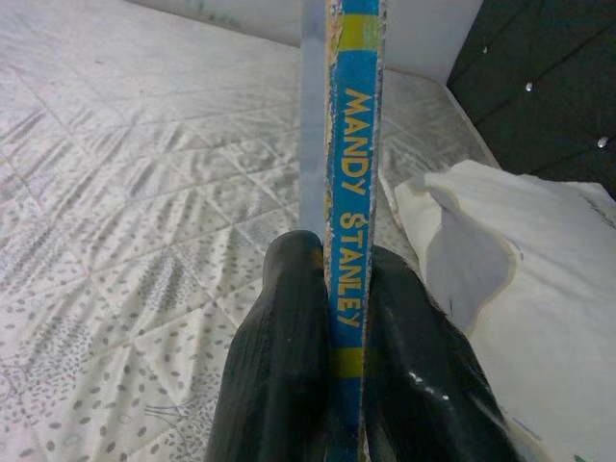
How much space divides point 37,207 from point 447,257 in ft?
1.717

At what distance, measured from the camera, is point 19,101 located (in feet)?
2.133

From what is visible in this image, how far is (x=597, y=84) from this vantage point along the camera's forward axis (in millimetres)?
683

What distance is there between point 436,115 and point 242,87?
1.702ft

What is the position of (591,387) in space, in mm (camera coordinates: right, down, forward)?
(231, 130, 318)

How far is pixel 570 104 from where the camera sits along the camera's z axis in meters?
0.733

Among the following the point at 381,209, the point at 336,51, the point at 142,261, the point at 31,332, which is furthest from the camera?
the point at 381,209

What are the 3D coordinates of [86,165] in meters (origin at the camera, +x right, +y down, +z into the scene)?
(-0.332, -0.096, 0.573)

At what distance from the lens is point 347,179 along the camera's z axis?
0.066m

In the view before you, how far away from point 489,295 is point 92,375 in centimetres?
40.0

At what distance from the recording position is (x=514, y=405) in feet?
1.085

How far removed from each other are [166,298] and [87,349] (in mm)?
93

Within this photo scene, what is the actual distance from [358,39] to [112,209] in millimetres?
534

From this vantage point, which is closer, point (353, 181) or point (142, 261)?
point (353, 181)

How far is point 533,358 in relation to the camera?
346 millimetres

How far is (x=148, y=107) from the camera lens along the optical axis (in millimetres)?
732

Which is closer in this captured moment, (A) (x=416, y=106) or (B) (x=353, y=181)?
(B) (x=353, y=181)

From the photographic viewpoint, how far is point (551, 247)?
427 millimetres

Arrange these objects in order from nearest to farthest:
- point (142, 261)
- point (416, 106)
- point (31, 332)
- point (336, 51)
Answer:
point (336, 51) < point (31, 332) < point (142, 261) < point (416, 106)

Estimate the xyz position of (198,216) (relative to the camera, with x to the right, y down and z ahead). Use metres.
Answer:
(-0.159, -0.019, 0.553)

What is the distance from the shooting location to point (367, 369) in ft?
0.230

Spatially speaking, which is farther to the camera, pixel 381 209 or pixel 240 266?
pixel 381 209

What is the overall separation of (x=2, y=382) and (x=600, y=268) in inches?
23.13
